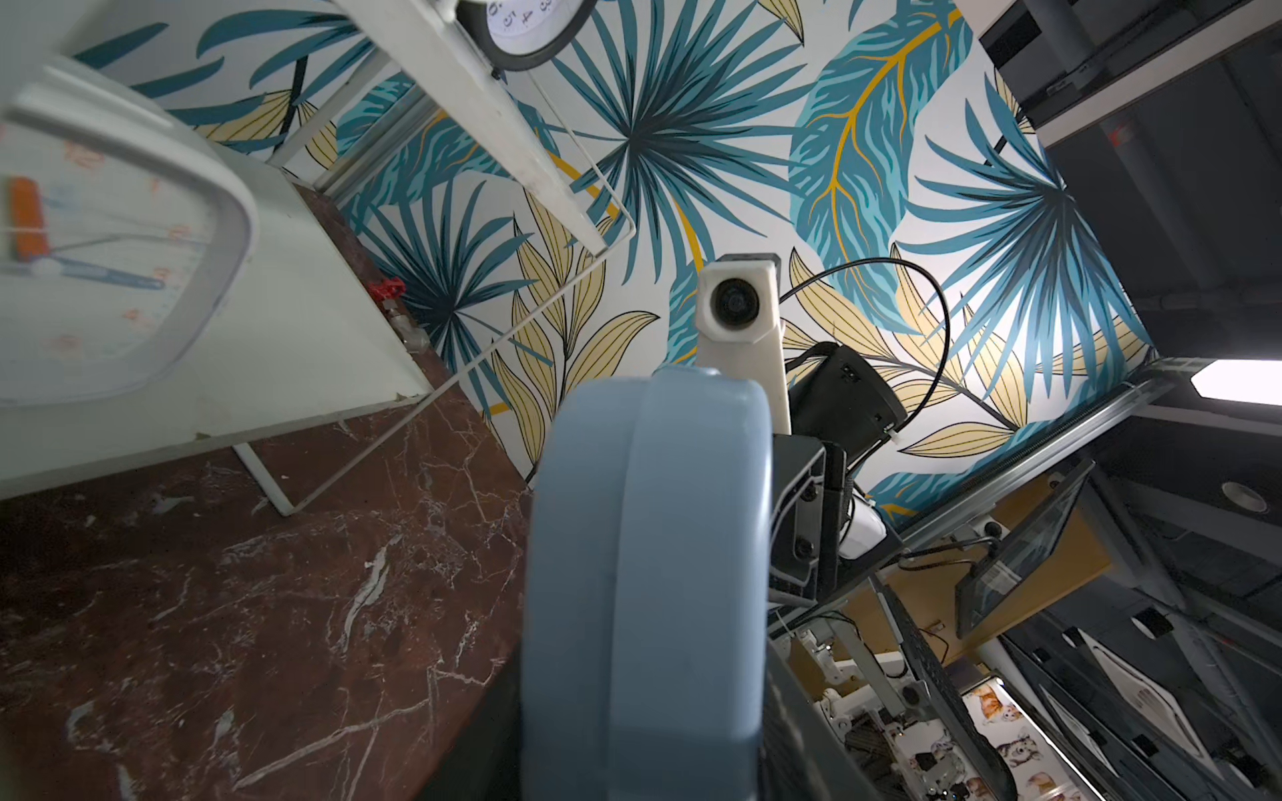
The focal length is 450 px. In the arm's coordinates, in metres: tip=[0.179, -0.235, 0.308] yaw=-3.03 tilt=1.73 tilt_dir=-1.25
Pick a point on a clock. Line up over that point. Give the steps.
Clock: pixel (131, 218)
Going straight down, the gripper lands: below the picture
Error right in the picture ≈ -0.165 m
Error up in the picture ≈ 0.059 m
Picture right, in the arm's axes = (cos(yaw), sin(yaw)) = (cos(-3.03), sin(-3.03)) = (-0.994, -0.111)
Picture up, in the arm's axes = (-sin(yaw), cos(yaw)) = (0.111, -0.994)
Move = error right · picture right + error up · picture up = -0.165 · (-0.994, -0.111) + 0.059 · (0.111, -0.994) = (0.171, -0.040) m
Target = tip + move = (0.179, -0.235) + (0.171, -0.040) = (0.350, -0.275) m
Distance to move = √(0.171² + (-0.040)²) = 0.176 m
Lined up before the move (within 0.02 m)? 0.176 ≥ 0.02, so no
